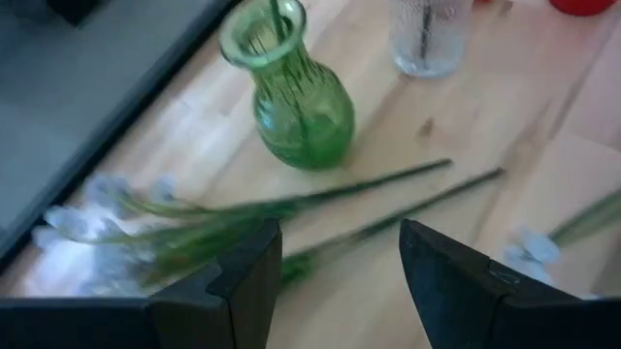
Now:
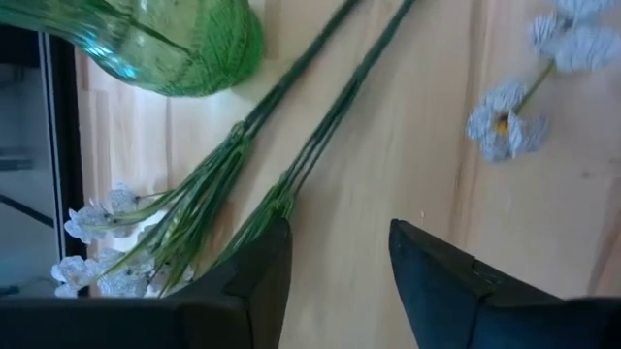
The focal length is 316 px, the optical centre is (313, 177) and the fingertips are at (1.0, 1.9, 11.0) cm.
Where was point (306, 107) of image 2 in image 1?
[349, 214]
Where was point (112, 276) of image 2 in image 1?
[105, 246]
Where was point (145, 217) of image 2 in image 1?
[159, 214]
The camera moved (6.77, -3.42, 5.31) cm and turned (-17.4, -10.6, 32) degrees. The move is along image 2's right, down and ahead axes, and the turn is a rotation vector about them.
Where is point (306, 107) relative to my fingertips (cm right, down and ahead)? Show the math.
Same point in image 1: (349, 214)
Lens distortion: small
Corrected for the turn = (349, 214) rotated by (17.4, 10.6, -32) degrees = (397, 78)
Shift in x = 397 - 306 = 91 px
Pixels from centre = 397 - 313 = 84 px
Depth = (focal length * move right - pixels from centre * move ahead) / shift = (316 * 6.77 - 84 * 5.31) / 91 = (2139.32 - 446.04) / 91 = 1693.28 / 91 = 18.6 cm
Right of the camera = (x - centre x) * depth / focal length = (306 - 313) * 18.6 / 316 = -0.4 cm
Down from the camera = (y - centre y) * depth / focal length = (107 - 177) * 18.6 / 316 = -4.1 cm
Offset = (right, down, depth) - fingertips = (-0.4, -4.1, 18.6) - (1.0, 1.9, 11.0) = (-1.4, -6.0, 7.6) cm
Is that point where the fingertips would close? no
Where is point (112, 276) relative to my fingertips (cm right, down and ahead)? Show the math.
Same point in image 1: (105, 246)
Lens distortion: small
Corrected for the turn = (105, 246) rotated by (17.4, 10.6, -32) degrees = (220, 223)
Shift in x = 220 - 112 = 108 px
Pixels from centre = 220 - 313 = -93 px
Depth = (focal length * move right - pixels from centre * move ahead) / shift = (316 * 6.77 - (-93) * 5.31) / 108 = (2139.32 - (-493.83)) / 108 = 2633.15 / 108 = 24.4 cm
Right of the camera ≈ -15.8 cm
Down from the camera ≈ 7.8 cm
Offset = (right, down, depth) - fingertips = (-15.8, 7.8, 24.4) - (1.0, 1.9, 11.0) = (-16.8, 5.9, 13.4) cm
Is that point where the fingertips would close? no
